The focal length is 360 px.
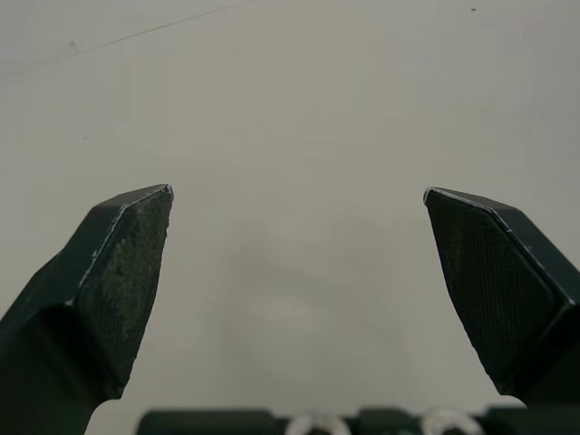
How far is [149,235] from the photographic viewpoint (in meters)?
0.080

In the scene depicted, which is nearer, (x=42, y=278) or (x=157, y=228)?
(x=42, y=278)

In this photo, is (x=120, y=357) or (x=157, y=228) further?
(x=157, y=228)

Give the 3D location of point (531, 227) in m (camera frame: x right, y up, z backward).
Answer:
(0.045, -0.003, -0.066)

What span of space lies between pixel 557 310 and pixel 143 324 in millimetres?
77

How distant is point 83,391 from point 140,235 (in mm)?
30

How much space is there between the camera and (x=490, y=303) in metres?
0.069

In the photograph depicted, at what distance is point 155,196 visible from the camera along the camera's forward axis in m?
0.086

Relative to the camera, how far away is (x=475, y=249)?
7.4 cm

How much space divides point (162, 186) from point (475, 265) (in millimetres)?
77

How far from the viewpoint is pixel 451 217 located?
85mm

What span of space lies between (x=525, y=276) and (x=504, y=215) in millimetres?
13

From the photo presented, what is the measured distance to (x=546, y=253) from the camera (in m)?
0.061

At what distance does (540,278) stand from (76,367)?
0.080m

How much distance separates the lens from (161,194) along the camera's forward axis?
0.091m

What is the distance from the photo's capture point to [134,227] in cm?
7.2

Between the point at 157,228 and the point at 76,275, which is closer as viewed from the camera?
the point at 76,275

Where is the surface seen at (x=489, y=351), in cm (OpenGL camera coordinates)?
(4.0, -2.7, -7.0)

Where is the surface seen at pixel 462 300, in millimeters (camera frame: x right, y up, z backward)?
(39, -19, -79)

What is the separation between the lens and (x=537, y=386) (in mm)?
61
